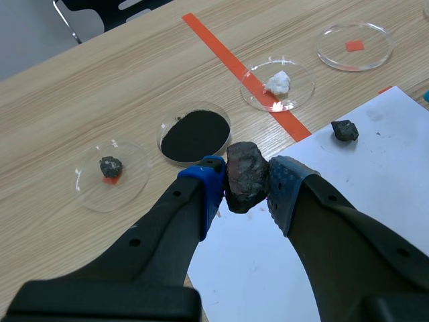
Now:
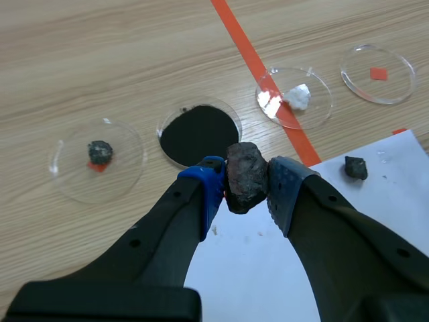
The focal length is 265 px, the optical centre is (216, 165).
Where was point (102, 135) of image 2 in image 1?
[112, 154]
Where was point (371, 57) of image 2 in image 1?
[345, 34]
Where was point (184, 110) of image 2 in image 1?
[179, 118]
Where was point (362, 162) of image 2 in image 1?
[349, 123]
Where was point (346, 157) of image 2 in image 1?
[332, 123]
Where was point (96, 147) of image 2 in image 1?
[106, 162]
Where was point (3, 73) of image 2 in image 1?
[32, 125]
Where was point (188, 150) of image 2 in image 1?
[186, 150]
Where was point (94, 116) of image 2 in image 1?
[104, 141]
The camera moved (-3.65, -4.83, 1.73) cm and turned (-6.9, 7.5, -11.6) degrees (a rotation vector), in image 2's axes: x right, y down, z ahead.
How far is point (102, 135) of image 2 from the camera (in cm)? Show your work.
Same point in image 1: (112, 154)
Lens distortion: small
Corrected for the turn = (112, 154) rotated by (6.9, -7.5, 11.6) degrees = (76, 94)
Shift in y = 94 - 135 = -41 px
Pixels from centre = 94 - 165 = -71 px
Depth = (focal length · move down - pixels from centre · move ahead) / shift = (265 · (-4.83) - (-71) · 1.73) / (-41) = (-1279.95 - (-122.83)) / (-41) = -1157.12 / (-41) = 28.2 cm
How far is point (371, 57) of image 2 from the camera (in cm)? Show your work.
Same point in image 1: (345, 34)
Lens distortion: small
Corrected for the turn = (345, 34) rotated by (6.9, -7.5, 11.6) degrees = (337, 27)
Shift in x = 337 - 371 = -34 px
Pixels from centre = 337 - 216 = 121 px
Depth = (focal length · move right - pixels from centre · move ahead) / shift = (265 · (-3.65) - 121 · 1.73) / (-34) = (-967.25 - 209.33) / (-34) = -1176.58 / (-34) = 34.6 cm
